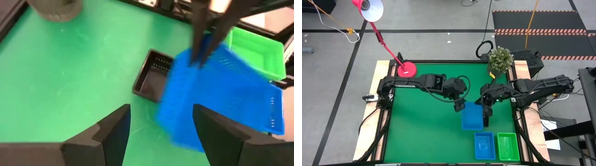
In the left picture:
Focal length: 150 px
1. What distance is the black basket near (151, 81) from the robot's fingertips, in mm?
approx. 268 mm
